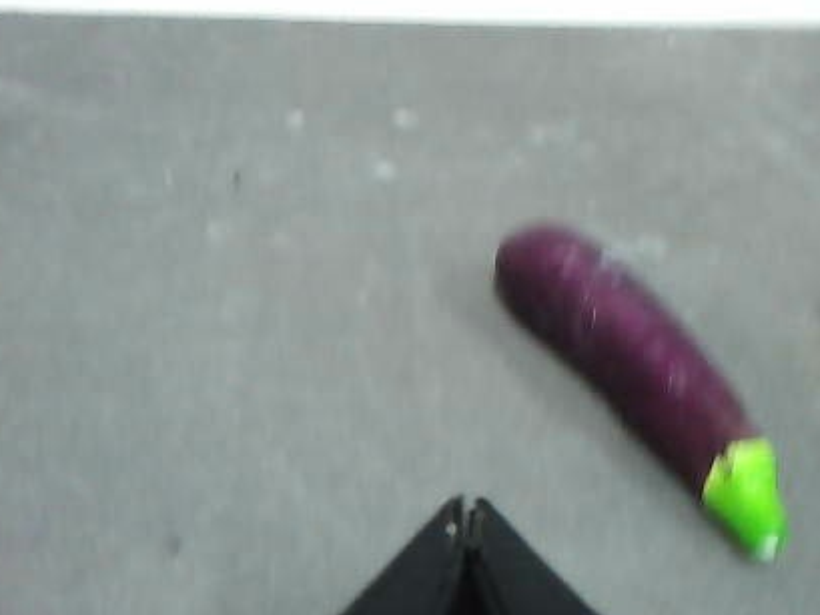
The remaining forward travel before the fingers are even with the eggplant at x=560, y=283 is 0.220 m.
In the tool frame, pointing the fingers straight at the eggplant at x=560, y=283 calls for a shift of 0.036 m to the right and 0.028 m down.
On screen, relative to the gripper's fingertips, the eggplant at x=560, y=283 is higher.
